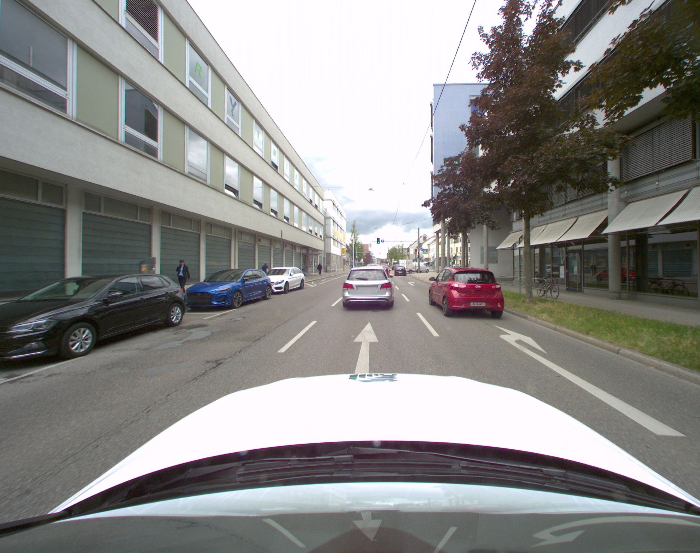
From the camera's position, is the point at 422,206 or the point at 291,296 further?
the point at 422,206

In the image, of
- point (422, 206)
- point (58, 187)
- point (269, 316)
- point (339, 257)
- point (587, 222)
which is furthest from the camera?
point (339, 257)

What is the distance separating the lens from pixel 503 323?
7.62 meters

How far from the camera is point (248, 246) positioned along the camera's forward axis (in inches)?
876

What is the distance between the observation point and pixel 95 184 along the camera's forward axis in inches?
376

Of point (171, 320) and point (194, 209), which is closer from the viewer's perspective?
point (171, 320)

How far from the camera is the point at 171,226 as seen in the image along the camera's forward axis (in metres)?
14.3

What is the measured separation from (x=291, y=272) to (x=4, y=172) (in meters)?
11.2

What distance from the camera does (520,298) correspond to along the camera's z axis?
1105cm

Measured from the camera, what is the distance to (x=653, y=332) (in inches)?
218

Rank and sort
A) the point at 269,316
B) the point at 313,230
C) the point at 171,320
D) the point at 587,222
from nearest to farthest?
the point at 171,320, the point at 269,316, the point at 587,222, the point at 313,230

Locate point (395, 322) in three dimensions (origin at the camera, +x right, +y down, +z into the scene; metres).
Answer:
(1.21, 1.17, 7.65)

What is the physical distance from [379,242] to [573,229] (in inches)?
1448

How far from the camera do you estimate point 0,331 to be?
16.4 ft

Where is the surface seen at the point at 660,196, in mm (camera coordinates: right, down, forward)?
(11376, -2886, 9902)

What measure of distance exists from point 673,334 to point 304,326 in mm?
7591

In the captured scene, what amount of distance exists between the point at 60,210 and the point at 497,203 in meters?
15.7

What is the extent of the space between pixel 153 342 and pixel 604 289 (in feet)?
57.0

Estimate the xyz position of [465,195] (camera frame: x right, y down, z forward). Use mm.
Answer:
(7579, -5239, 18554)

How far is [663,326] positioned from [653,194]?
23.9 feet

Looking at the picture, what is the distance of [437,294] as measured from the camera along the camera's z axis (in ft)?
32.8

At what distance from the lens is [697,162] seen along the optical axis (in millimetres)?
8857

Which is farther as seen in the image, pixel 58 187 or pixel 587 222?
pixel 587 222
